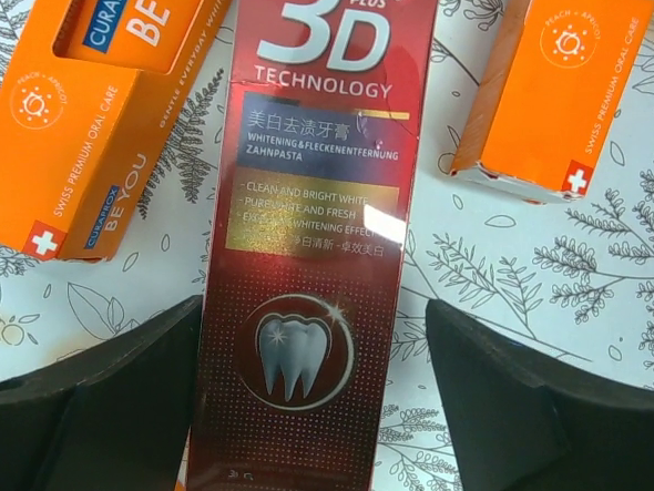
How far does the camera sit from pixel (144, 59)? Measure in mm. 132 millimetres
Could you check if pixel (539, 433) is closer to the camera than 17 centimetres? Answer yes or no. yes
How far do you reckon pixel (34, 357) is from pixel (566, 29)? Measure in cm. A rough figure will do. 21 centimetres
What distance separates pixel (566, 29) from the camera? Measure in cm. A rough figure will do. 13 centimetres
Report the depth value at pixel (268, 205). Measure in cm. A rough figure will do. 12 centimetres
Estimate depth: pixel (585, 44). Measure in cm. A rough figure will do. 13 centimetres
